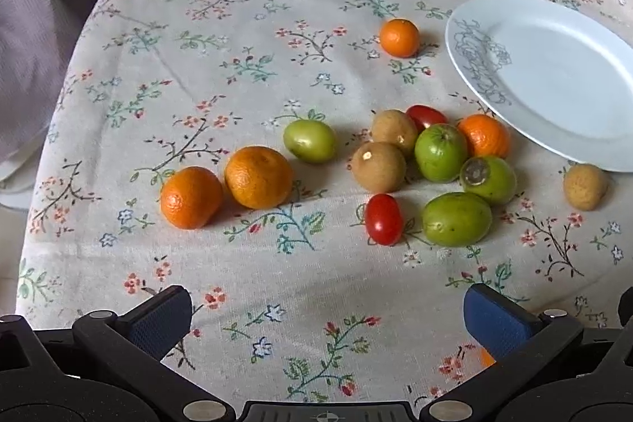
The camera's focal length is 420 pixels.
object width the red tomato seen at [382, 211] - 19 millimeters
the brown fruit seen at [379, 166] grasp width - 28 millimeters
width (the orange seen at [257, 173]) - 35 millimeters
estimated 3D distance, the brown fruit seen at [379, 166] to the white plate seen at [551, 72] - 186 millimeters
greater camera distance (the white plate seen at [551, 72], the red tomato seen at [382, 211]) - The white plate
